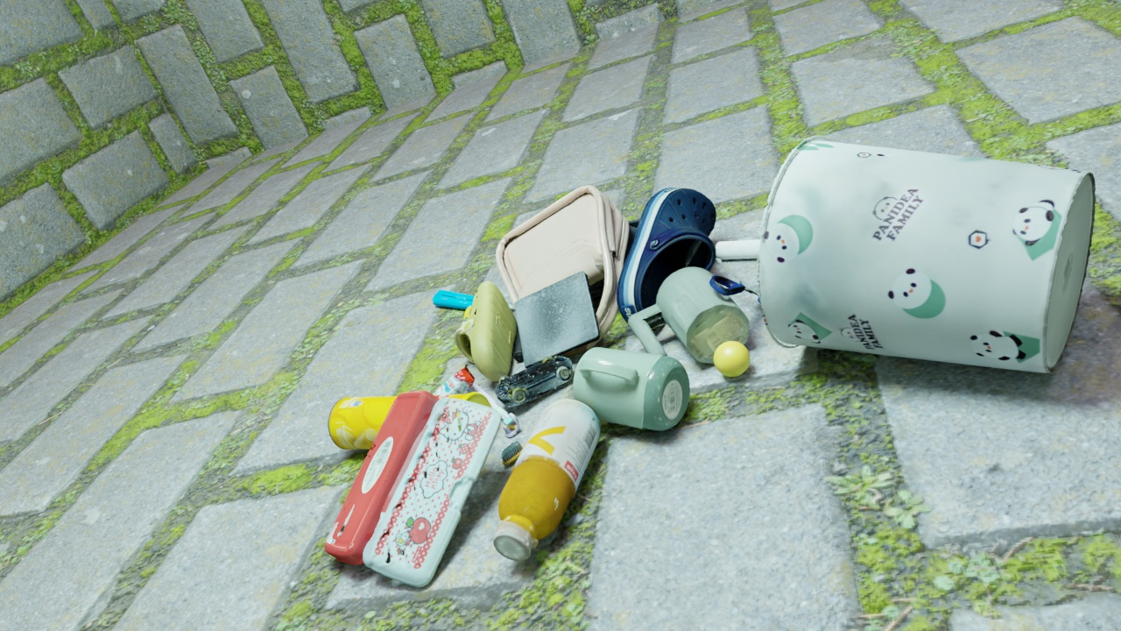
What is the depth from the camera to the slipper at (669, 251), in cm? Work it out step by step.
Edges: (667, 188), (627, 319)
Actual span parallel to the image plane ≈ 18.5 cm
Span in the image = sqrt((667 - 627)^2 + (319 - 188)^2) = 137 px
Focal length ≈ 800 px
Depth = focal length * actual span / span in the image = 800 * 18.5 / 137 = 108.0 cm
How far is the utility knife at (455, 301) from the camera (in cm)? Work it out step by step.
Edges: (432, 297), (471, 304)
Actual span parallel to the image plane ≈ 6.4 cm
Span in the image = sqrt((471 - 432)^2 + (304 - 297)^2) = 40 px
Depth = focal length * actual span / span in the image = 800 * 6.4 / 40 = 128.0 cm
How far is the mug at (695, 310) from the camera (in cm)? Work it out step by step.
Edges: (641, 343), (726, 286)
Actual span parallel to the image plane ≈ 12.3 cm
Span in the image = sqrt((726 - 641)^2 + (343 - 286)^2) = 102 px
Depth = focal length * actual span / span in the image = 800 * 12.3 / 102 = 96.5 cm
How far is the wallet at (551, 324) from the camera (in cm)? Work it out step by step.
Edges: (517, 331), (594, 306)
Actual span parallel to the image plane ≈ 10.6 cm
Span in the image = sqrt((594 - 517)^2 + (331 - 306)^2) = 81 px
Depth = focal length * actual span / span in the image = 800 * 10.6 / 81 = 104.7 cm
